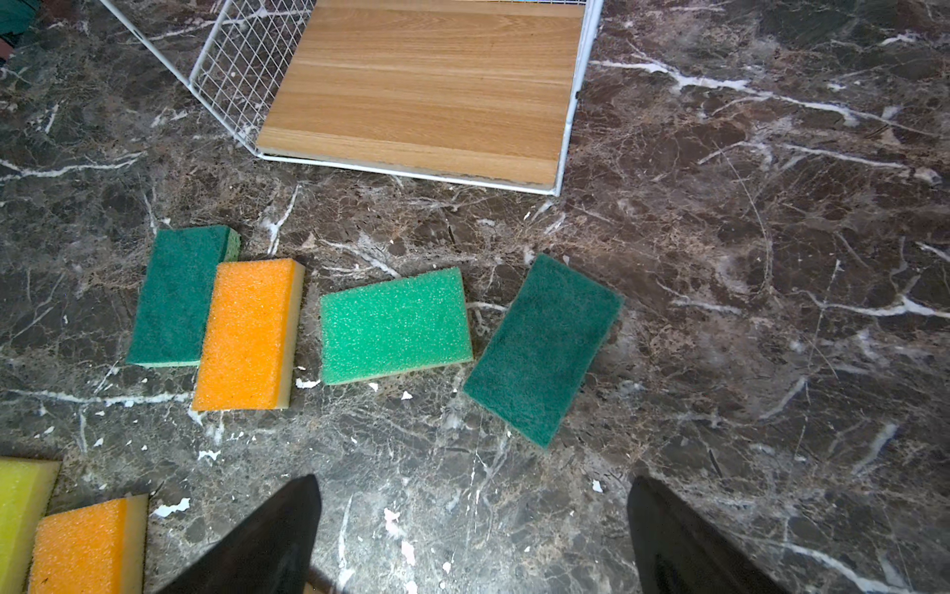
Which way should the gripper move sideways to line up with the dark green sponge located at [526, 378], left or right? right
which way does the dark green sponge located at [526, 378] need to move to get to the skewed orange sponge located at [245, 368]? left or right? left
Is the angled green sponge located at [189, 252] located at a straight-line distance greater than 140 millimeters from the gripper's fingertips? yes
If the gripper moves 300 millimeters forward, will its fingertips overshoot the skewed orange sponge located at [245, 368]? yes
